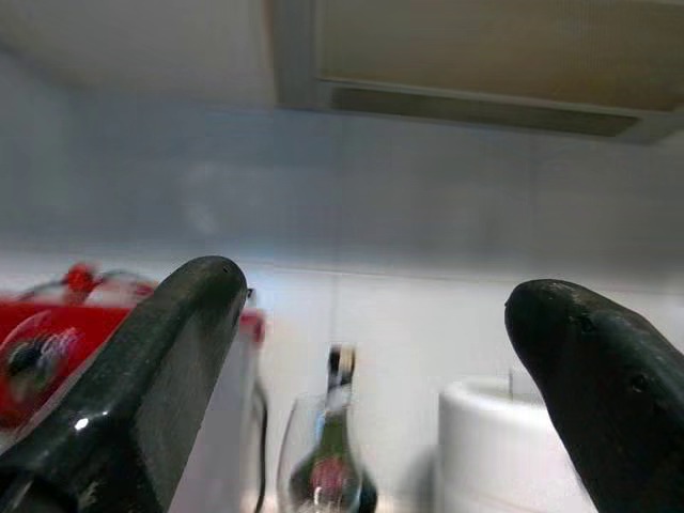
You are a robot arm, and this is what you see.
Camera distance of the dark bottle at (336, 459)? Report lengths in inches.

~16.7 in

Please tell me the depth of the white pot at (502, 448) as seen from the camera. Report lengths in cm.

~37.8 cm

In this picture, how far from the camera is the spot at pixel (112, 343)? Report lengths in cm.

~6.3 cm

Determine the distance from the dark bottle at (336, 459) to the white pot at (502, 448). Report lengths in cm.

~15.6 cm

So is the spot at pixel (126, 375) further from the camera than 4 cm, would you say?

yes

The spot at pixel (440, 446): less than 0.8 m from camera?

yes

